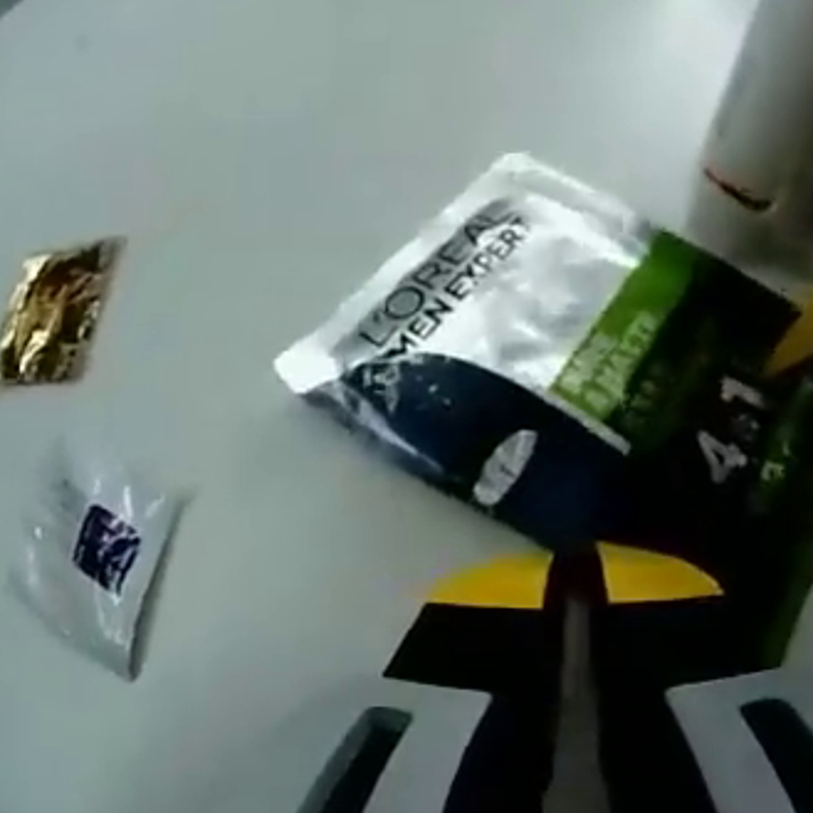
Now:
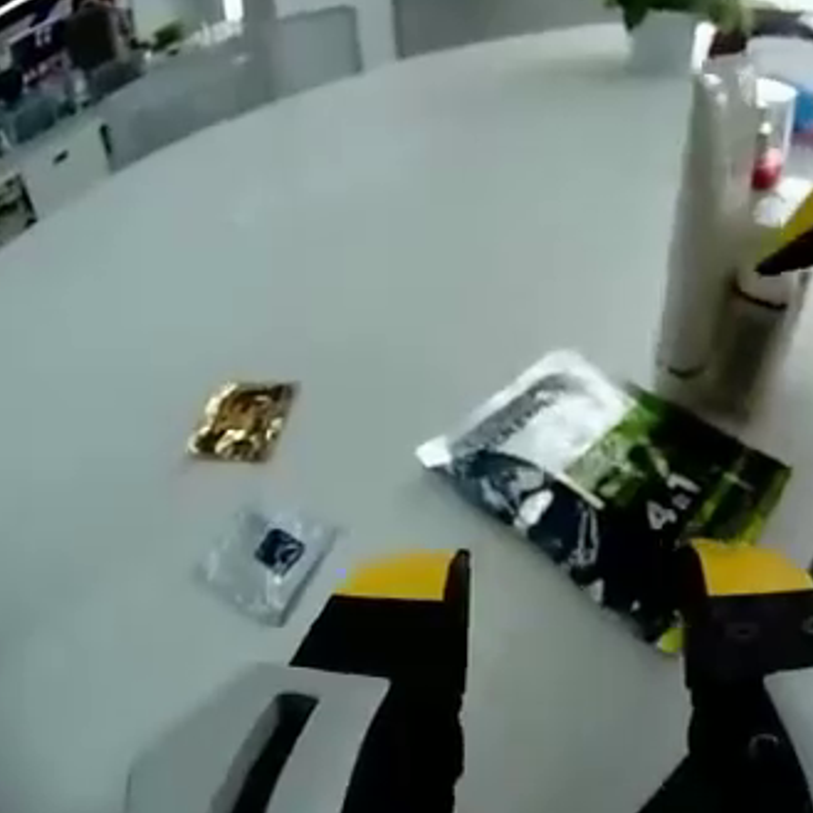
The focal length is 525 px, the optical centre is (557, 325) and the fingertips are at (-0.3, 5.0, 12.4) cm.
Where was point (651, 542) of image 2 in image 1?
[708, 502]
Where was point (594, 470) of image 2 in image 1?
[601, 381]
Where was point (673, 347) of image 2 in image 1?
[744, 151]
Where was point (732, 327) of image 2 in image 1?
out of view
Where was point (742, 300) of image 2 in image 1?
out of view
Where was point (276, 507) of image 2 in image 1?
[93, 466]
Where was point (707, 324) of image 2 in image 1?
[808, 128]
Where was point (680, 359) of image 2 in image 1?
[753, 174]
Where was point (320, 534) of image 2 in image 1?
[158, 512]
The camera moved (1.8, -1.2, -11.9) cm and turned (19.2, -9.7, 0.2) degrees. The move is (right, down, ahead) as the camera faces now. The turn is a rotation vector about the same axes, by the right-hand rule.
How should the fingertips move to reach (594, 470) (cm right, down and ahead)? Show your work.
Match in image 1: (601, 381)
Lens distortion: small
Corrected for the turn = (601, 381) rotated by (-19.2, 9.7, -0.2) degrees = (703, 578)
Disparity in x = 703 - 594 = 109 px
Pixels from centre = 703 - 557 = 146 px
Depth = (focal length * move right - pixels from centre * move ahead) / disparity = (525 * 1.8 - 146 * (-11.9)) / 109 = (945 - (-1737.4)) / 109 = 2682.4 / 109 = 24.6 cm
Right of the camera: about 1.8 cm
Down from the camera: about 7.0 cm
From the fingertips = (right, down, depth) - fingertips = (1.8, 7.0, 24.6) - (-0.3, 5.0, 12.4) = (2.1, 2.0, 12.2) cm
Between the fingers? no
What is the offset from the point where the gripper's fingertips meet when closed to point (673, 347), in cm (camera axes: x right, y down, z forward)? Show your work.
Match in image 1: (744, 151)
Lens distortion: noticeable, but triangulation still works here
Corrected for the turn = (744, 151) rotated by (-19.2, 9.7, -0.2) degrees = (838, 326)
Disparity in x = 838 - 673 = 165 px
Pixels from centre = 838 - 557 = 281 px
Depth = (focal length * move right - pixels from centre * move ahead) / disparity = (525 * 1.8 - 281 * (-11.9)) / 165 = (945 - (-3343.9)) / 165 = 4288.9 / 165 = 26.0 cm
Right of the camera = (x - centre x) * depth / focal length = (673 - 557) * 26.0 / 525 = 5.7 cm
Down from the camera = (y - centre y) * depth / focal length = (347 - 325) * 26.0 / 525 = 1.1 cm
From the fingertips = (right, down, depth) - fingertips = (5.7, 1.1, 26.0) - (-0.3, 5.0, 12.4) = (6.0, -3.9, 13.6) cm
Between the fingers? no
